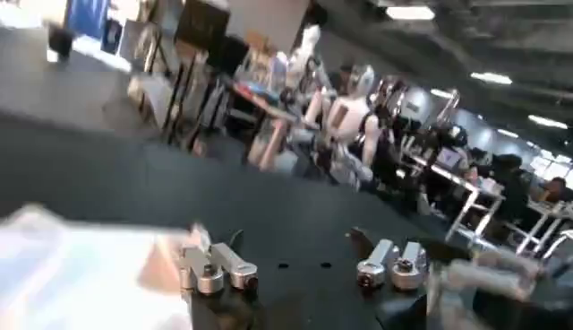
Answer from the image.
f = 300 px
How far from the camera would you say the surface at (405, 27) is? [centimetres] ~715.5 cm
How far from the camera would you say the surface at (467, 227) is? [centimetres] ~413.9 cm
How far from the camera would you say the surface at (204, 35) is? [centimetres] ~210.4 cm
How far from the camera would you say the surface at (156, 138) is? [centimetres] ~287.2 cm
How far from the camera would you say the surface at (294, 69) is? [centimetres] ~300.5 cm
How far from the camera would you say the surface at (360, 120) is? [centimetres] ~203.5 cm
